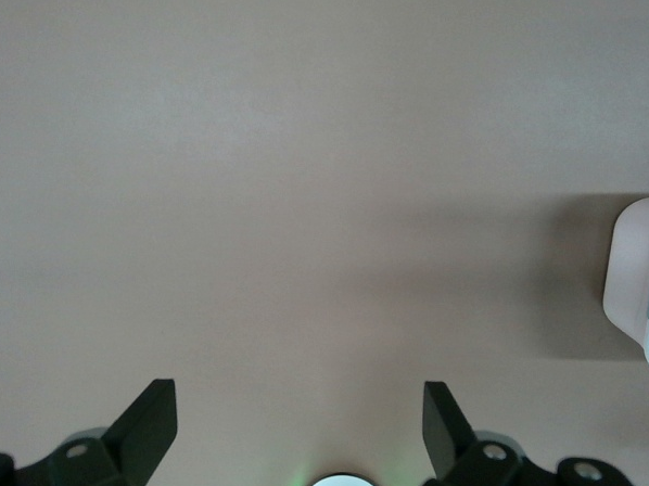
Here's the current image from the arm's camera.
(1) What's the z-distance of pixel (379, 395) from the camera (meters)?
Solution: The range from the camera to pixel (379, 395) is 0.679 m.
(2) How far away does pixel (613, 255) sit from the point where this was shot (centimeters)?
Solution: The camera sees pixel (613, 255) at a depth of 59.1 cm.
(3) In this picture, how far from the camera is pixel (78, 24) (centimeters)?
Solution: Seen from the camera, pixel (78, 24) lies at a depth of 58.5 cm.
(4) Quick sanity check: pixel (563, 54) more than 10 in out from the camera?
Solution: yes
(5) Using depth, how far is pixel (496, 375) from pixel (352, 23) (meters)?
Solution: The estimated distance from pixel (352, 23) to pixel (496, 375) is 0.569 m.
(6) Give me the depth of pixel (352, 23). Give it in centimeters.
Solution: Pixel (352, 23) appears at a camera distance of 57.0 cm.
